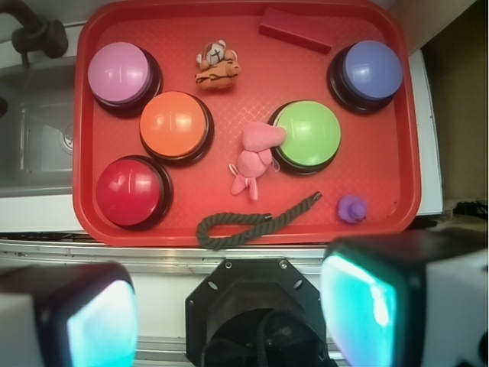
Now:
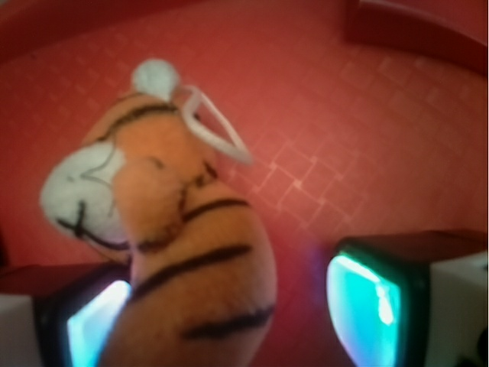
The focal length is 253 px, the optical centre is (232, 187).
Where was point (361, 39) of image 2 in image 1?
[262, 34]
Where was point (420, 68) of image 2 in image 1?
[275, 42]
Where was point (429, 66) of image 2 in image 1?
[278, 42]
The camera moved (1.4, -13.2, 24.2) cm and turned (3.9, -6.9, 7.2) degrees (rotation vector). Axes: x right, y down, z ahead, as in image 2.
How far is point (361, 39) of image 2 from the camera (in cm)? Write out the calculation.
Match in image 1: (262, 34)
Lens distortion: too large to triangulate
Depth: about 7.3 cm
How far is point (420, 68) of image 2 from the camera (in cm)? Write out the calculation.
Match in image 1: (275, 42)
Lens distortion: too large to triangulate
Depth: about 7.0 cm
